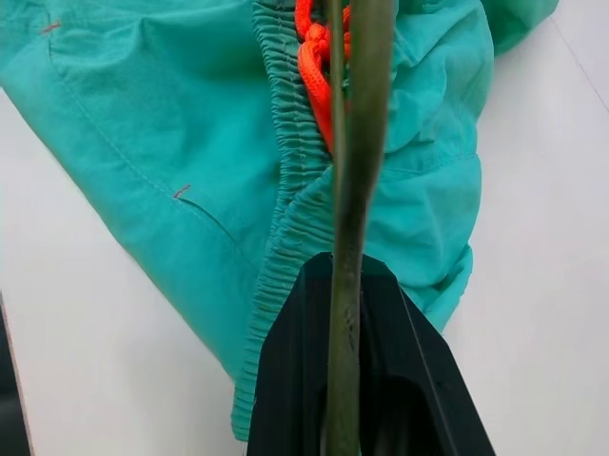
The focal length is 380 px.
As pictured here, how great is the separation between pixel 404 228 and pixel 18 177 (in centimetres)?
13.8

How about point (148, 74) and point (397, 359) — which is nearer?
point (397, 359)

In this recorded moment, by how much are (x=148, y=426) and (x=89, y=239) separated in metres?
0.069

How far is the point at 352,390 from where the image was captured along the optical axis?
0.203 feet

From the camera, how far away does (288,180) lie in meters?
0.114

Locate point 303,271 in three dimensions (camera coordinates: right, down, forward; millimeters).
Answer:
(1, 9, 79)

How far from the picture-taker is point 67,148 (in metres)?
0.131

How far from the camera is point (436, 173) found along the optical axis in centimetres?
12.9

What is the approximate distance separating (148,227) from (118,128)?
39mm

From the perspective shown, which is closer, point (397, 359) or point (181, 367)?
point (397, 359)

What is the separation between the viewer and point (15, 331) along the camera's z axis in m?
0.125

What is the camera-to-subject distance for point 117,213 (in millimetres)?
131

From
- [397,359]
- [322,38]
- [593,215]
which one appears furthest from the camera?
[593,215]

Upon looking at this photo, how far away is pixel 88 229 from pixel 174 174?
0.038 meters

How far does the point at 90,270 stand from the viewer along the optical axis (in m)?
0.135

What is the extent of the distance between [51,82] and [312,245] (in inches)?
4.32

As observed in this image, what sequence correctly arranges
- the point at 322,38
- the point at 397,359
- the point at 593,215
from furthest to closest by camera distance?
the point at 593,215 → the point at 322,38 → the point at 397,359

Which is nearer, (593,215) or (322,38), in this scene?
(322,38)

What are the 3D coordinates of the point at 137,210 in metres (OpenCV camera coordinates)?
(-0.055, -0.006, 0.128)

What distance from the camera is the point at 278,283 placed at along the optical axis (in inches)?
4.38

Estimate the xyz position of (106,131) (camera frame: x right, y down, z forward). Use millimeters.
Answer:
(-68, -34, 132)

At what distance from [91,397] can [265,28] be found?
135mm

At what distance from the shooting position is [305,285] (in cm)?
7.3
